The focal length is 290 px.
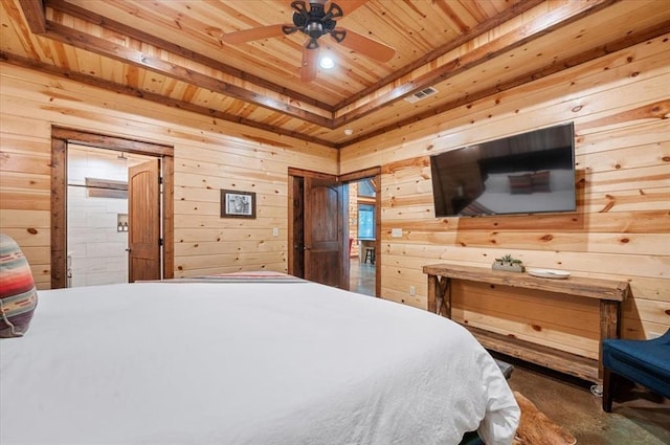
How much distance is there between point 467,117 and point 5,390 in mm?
3678

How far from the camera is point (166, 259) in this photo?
3.18 metres

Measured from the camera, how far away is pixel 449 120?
11.0 ft

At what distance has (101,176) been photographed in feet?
14.1

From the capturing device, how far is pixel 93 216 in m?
4.28

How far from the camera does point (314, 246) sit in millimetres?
4430

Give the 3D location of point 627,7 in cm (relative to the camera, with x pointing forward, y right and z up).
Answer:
(194, 194, 142)

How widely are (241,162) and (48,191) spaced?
1836mm

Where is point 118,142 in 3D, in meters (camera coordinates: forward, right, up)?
(2.93, -2.17, 0.80)

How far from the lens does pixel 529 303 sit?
2.72 meters

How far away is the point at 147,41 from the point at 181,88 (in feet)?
1.66

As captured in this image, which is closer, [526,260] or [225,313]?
[225,313]

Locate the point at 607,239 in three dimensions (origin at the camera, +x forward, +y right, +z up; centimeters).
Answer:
(230, 214, -13)

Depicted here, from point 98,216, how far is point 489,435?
17.3ft

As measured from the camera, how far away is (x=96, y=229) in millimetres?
4305

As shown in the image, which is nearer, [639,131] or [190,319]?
[190,319]

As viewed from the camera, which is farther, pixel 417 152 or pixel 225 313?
pixel 417 152

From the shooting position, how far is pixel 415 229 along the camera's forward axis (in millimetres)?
3650

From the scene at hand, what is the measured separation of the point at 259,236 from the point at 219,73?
193 cm

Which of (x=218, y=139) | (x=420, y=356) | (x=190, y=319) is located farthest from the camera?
(x=218, y=139)

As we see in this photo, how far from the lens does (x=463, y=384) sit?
101 centimetres

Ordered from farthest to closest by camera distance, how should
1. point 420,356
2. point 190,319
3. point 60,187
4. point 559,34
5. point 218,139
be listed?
point 218,139 → point 60,187 → point 559,34 → point 190,319 → point 420,356

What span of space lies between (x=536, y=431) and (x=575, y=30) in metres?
2.72
